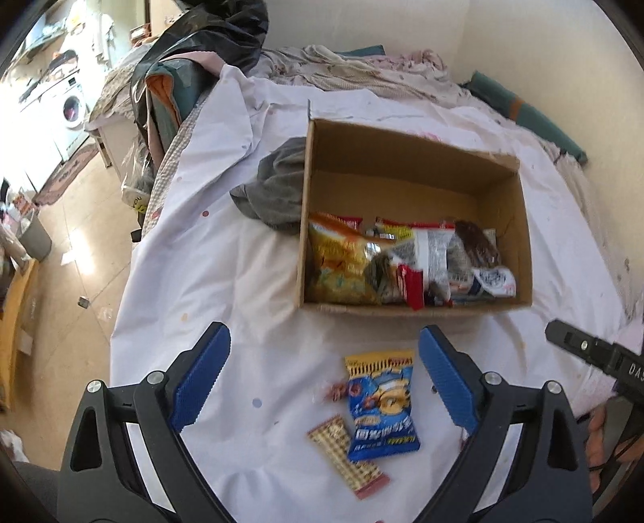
Checking the spot at pixel column 250, row 157 against the spot at pixel column 225, row 219, the farther from the camera turns out to be the spot at pixel column 250, row 157.
The estimated depth of the spot at pixel column 178, row 233 from the camera is 31cm.
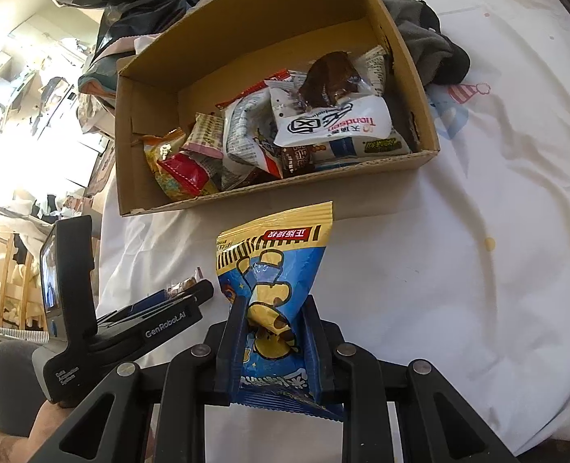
Checking the spot at pixel column 409, row 142 against the spot at pixel column 254, row 335, the farther from the camera turns out to be the spot at pixel column 409, row 142.
The estimated depth of the spot at pixel column 327, row 327 from the camera is 9cm.
